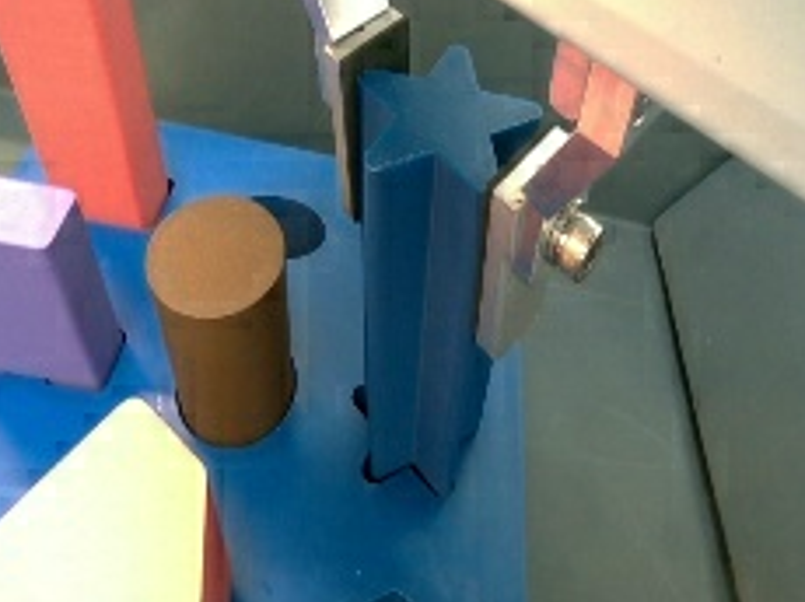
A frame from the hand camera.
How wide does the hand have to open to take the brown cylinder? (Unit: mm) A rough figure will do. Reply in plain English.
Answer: Approximately 35 mm.
